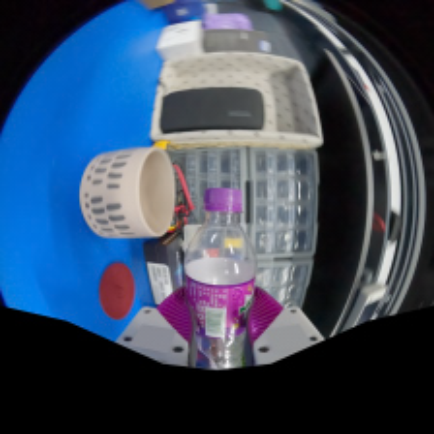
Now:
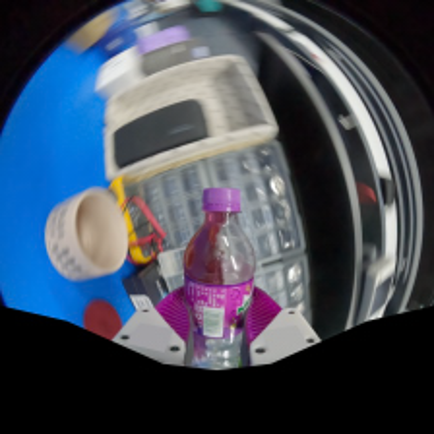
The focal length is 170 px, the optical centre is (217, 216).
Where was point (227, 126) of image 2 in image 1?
[276, 124]
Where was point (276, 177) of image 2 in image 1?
[307, 183]
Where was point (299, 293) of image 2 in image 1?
[298, 293]
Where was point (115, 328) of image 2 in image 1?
[129, 295]
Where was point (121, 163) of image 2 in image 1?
[166, 128]
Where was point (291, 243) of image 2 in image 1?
[303, 245]
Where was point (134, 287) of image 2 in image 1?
[155, 254]
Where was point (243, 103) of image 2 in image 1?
[294, 107]
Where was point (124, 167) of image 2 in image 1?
[171, 133]
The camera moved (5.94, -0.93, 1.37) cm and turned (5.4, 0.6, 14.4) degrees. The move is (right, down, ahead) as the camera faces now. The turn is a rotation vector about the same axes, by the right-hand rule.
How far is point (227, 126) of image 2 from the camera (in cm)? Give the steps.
In image 1: (276, 124)
Lens distortion: too large to triangulate
Depth by eye ≈ 35.2 cm
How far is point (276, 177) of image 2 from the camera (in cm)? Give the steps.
In image 1: (307, 183)
Lens distortion: too large to triangulate
Depth by eye ≈ 36.8 cm
